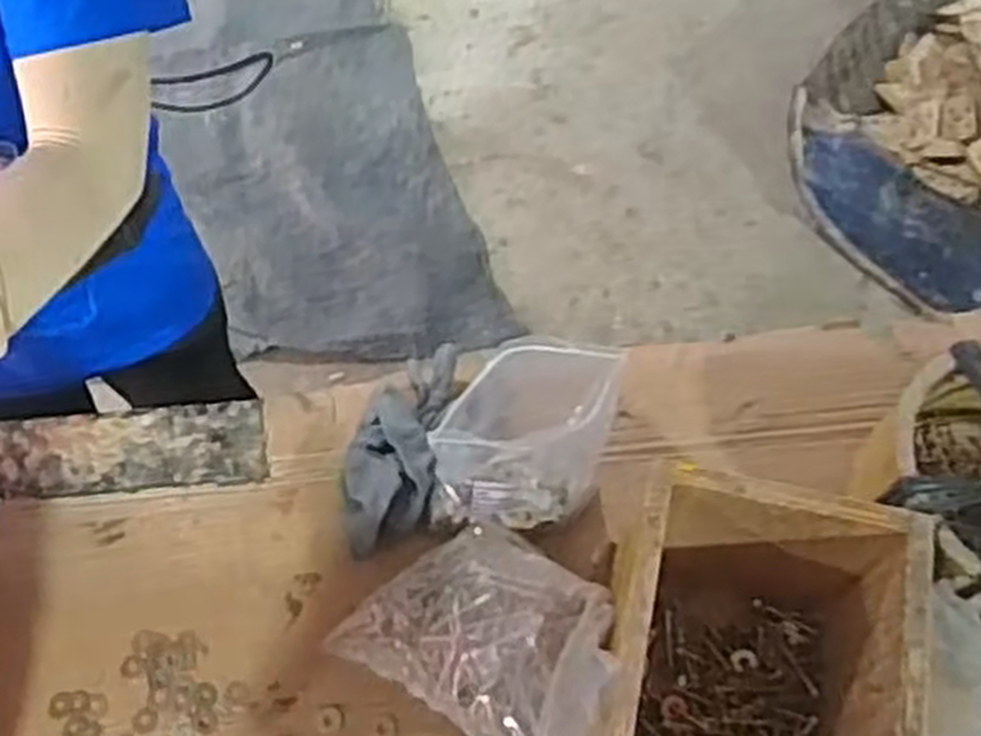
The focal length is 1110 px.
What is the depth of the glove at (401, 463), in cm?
88.3
